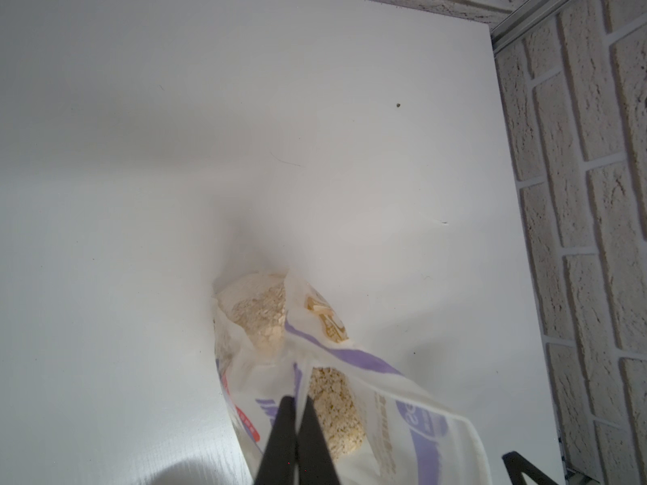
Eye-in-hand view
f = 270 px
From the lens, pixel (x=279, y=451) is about 7 cm away.
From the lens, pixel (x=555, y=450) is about 45 cm away.
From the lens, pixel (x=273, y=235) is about 28 cm away.
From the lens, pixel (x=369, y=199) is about 34 cm away.
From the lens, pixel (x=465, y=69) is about 43 cm away.
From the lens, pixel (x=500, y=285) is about 43 cm away.
